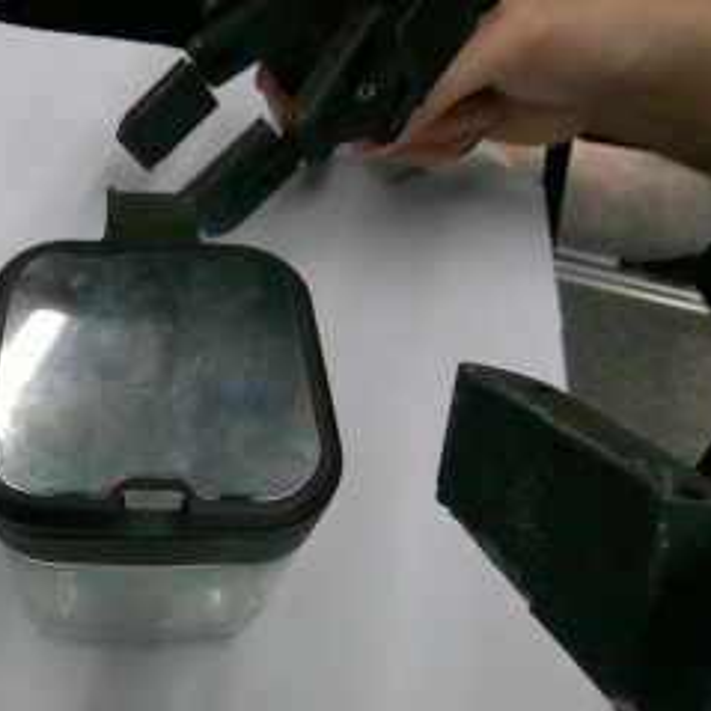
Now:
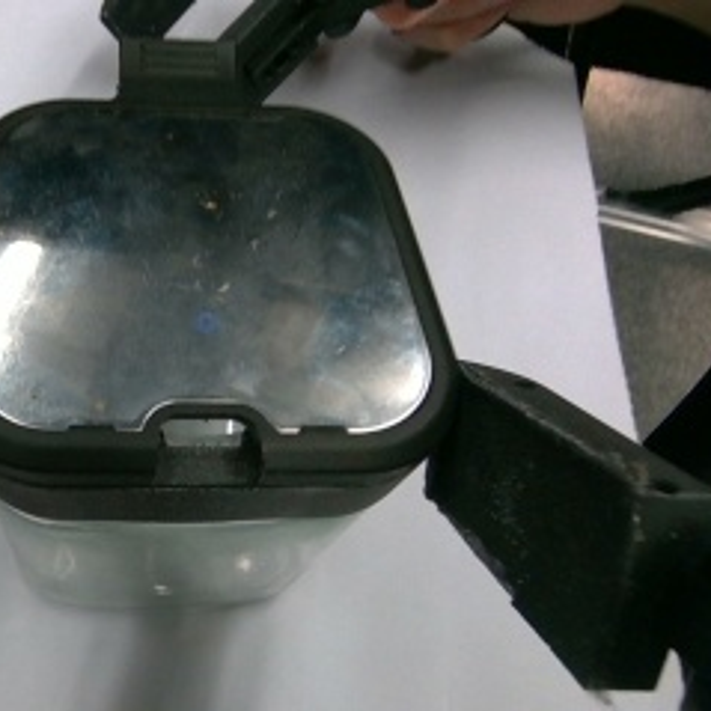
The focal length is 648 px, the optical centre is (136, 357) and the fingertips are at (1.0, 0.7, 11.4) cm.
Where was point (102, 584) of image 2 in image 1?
[89, 618]
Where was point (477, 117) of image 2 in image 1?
[452, 225]
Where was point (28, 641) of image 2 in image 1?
[29, 668]
